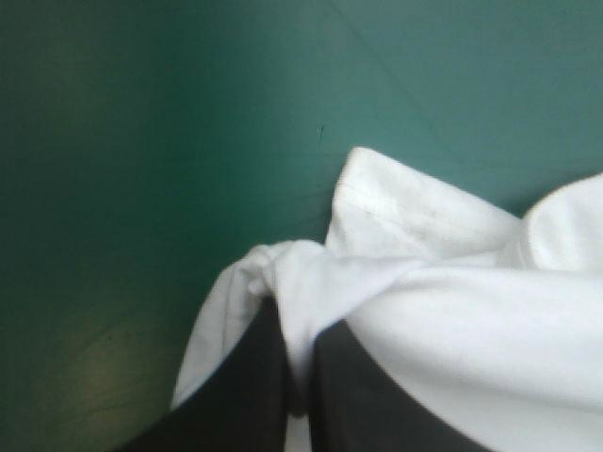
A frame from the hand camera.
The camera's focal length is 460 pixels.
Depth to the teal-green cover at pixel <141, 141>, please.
19.0 centimetres, roughly.
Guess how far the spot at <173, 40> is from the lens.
Approximately 19.5 centimetres.
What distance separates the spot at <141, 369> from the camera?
Looks like 18.0 centimetres.
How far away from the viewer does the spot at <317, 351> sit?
Estimated at 8.7 centimetres.
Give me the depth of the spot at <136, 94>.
Somewhere near 19.3 centimetres.
